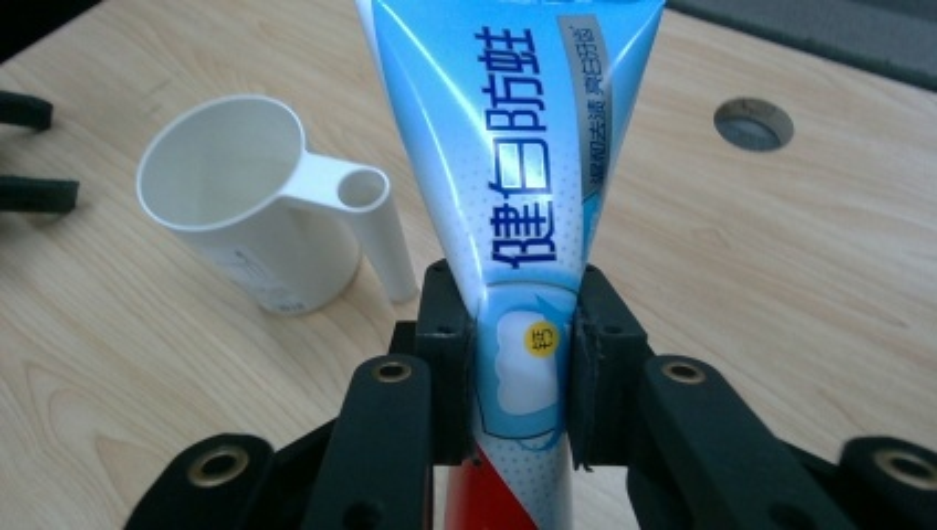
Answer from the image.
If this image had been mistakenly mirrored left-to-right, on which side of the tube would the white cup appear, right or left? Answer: right
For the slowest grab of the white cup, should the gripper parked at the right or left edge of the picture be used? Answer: right
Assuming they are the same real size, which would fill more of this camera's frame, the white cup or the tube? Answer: the tube
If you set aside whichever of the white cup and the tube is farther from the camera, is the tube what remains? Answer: yes
